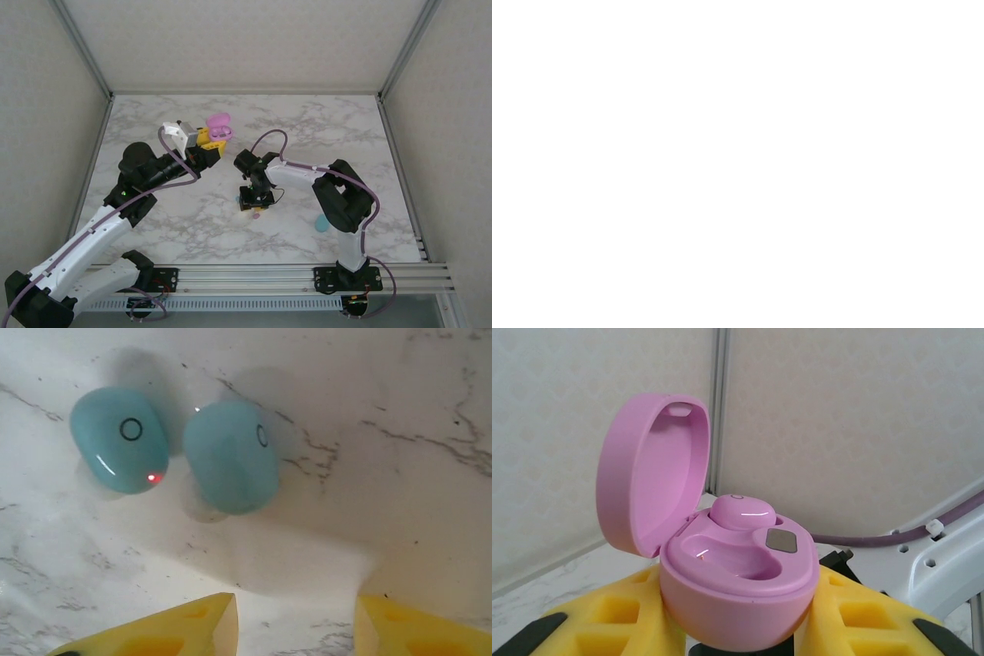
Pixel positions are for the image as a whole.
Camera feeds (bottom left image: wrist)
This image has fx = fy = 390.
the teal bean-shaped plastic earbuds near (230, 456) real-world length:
2 cm
